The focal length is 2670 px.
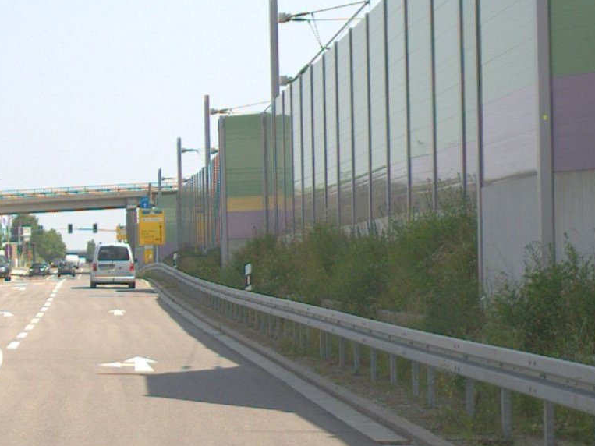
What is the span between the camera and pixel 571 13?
94.9ft

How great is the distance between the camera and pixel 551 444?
66.6ft

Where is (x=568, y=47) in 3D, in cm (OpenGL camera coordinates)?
(291, 187, -2896)

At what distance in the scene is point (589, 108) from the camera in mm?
28729

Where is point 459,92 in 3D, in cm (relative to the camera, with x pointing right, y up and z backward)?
(291, 233, -4821)

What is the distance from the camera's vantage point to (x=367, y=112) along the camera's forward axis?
67.1 m

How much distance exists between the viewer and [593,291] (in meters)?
26.0

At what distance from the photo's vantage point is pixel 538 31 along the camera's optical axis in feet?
102

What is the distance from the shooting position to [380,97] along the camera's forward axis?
63.2m

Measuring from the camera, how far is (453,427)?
23.2 m

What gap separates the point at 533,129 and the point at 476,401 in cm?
625

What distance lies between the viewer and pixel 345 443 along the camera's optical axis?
2166 cm

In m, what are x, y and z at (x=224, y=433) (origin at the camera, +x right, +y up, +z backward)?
(-0.62, -1.80, -22.96)

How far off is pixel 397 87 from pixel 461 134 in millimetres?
11353
